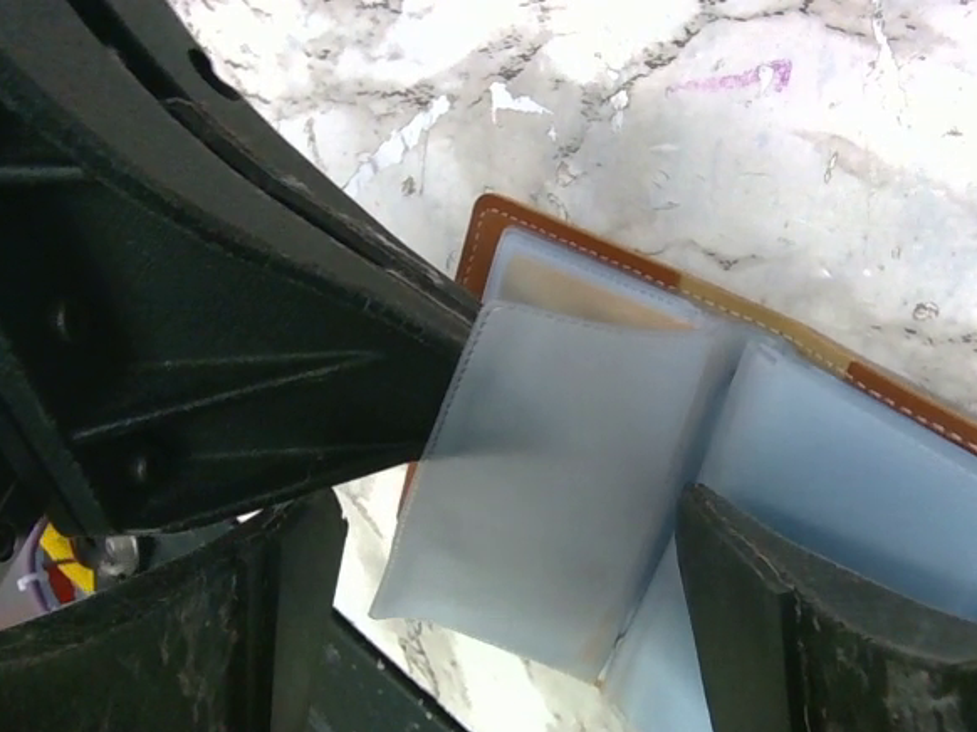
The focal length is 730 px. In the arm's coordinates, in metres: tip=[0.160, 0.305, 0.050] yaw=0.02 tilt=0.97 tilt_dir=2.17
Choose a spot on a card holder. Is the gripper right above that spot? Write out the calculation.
Card holder: pixel (529, 541)
Where the gripper would land: (506, 499)
Gap right in the image: about 0.006 m
Gap up in the image: about -0.008 m
Image right, in the arm's axes = (cos(yaw), sin(yaw)) = (cos(0.02), sin(0.02)) = (1.000, 0.020)
Image up, in the arm's axes = (-sin(yaw), cos(yaw)) = (-0.020, 1.000)
Move = gap right * image right + gap up * image up = 0.006 * (1.000, 0.020) + (-0.008) * (-0.020, 1.000) = (0.006, -0.008) m
Target = tip + move = (0.160, 0.305) + (0.006, -0.008) = (0.166, 0.297) m
Length of the move = sqrt(0.006^2 + (-0.008)^2) = 0.010 m
Lined up (within 0.02 m)? 0.010 < 0.02, so yes
